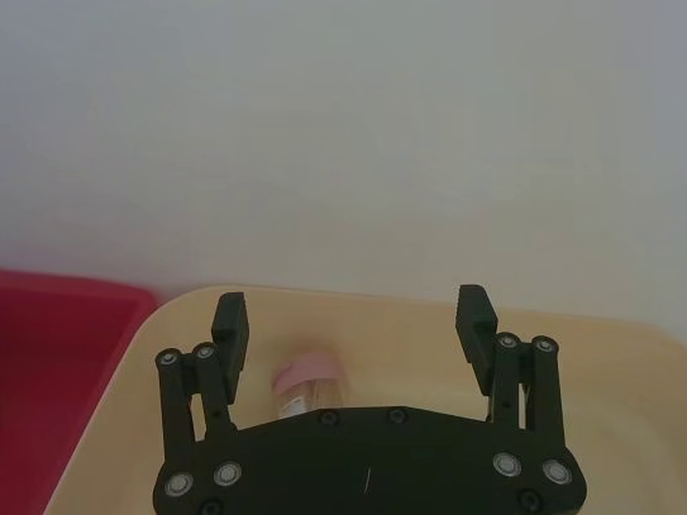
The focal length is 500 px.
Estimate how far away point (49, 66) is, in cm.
25.2
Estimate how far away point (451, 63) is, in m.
0.24
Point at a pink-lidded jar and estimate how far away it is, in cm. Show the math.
Location: (309, 385)
Edges: (272, 390), (343, 376)
Apparent size = sqrt((343 - 272)^2 + (390 - 376)^2) = 72 px
Actual size: about 4.8 cm
Distance from the camera = focal length * actual size / apparent size = 500 * 4.8 / 72 = 33.3 cm
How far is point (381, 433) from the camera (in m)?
0.11
